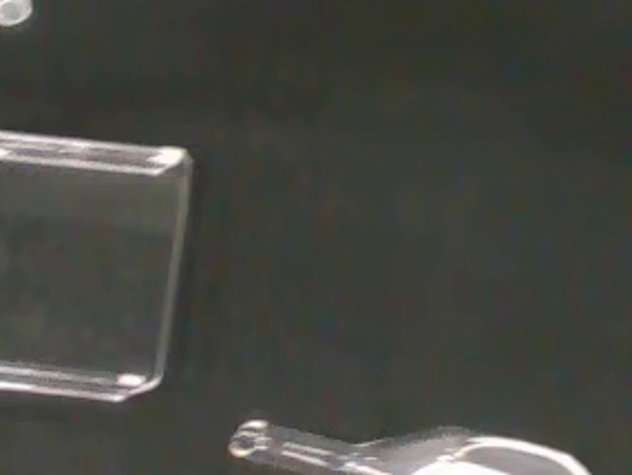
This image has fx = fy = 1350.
Input: Next: the point at column 493, row 80 or the point at column 624, row 409, which is closer to the camera?
Output: The point at column 624, row 409, it seems.
Input: The point at column 580, row 317: less than 20 cm from camera? True or false?
Output: False.
Input: Distance of the point at column 624, row 409 relative to the point at column 354, row 228?
Output: 10.4 cm or so.
Input: Could you estimate how far the point at column 469, row 120 is from the camera?
Output: Around 49.7 cm.
Input: Is the point at column 51, row 467 in front of the point at column 354, row 228, as seen from the camera? True or false?
Output: True.
